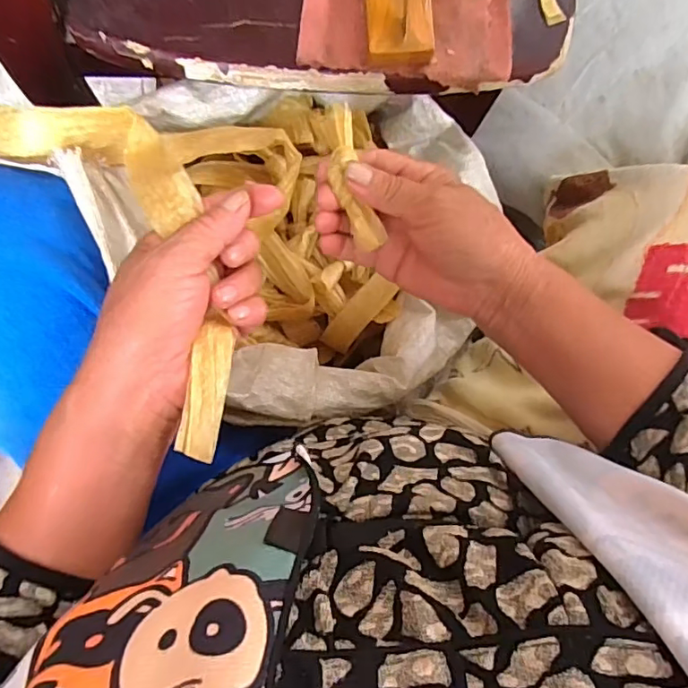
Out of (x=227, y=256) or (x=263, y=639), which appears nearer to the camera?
(x=263, y=639)

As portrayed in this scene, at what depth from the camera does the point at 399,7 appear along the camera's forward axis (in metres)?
0.376

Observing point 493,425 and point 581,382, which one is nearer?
point 581,382

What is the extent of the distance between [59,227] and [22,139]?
0.206 feet

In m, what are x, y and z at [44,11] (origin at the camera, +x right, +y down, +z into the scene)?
(-0.203, -0.225, 0.366)

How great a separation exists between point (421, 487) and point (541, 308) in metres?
0.123

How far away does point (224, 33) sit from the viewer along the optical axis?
394 mm

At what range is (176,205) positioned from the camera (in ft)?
0.942

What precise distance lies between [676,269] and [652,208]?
0.052m

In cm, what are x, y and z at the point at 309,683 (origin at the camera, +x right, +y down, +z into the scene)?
(-0.9, 9.1, 14.5)

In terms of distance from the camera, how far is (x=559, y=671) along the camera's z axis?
0.475ft

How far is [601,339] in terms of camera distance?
0.954 feet

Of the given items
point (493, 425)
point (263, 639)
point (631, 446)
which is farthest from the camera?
point (493, 425)

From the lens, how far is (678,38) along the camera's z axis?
1.822ft

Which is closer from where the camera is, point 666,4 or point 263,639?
point 263,639

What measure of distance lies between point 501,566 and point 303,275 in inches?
11.75

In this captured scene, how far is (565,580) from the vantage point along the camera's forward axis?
17.1 centimetres

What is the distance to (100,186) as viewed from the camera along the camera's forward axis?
0.364 meters

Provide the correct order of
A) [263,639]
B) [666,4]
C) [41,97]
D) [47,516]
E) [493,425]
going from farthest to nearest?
[666,4] → [41,97] → [493,425] → [47,516] → [263,639]

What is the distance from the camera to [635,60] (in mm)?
571

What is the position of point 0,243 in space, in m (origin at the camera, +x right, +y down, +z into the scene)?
(-0.207, -0.061, 0.325)

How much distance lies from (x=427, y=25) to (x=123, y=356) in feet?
1.006

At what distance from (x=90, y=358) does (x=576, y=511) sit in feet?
0.719
